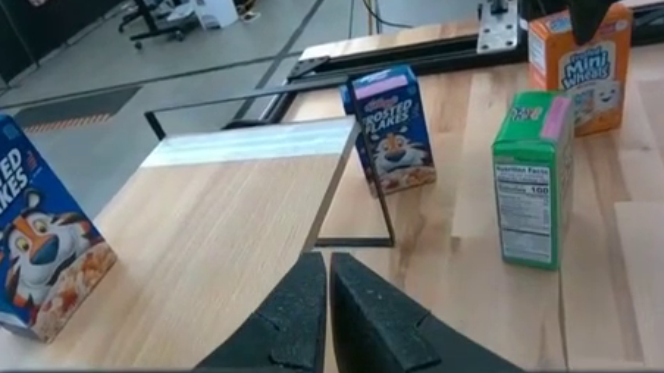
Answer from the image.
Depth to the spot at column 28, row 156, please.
approximately 259 mm

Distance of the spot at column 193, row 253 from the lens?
approximately 301 mm

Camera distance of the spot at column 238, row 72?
approximately 3153 mm

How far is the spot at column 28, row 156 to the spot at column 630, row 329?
approximately 408 mm

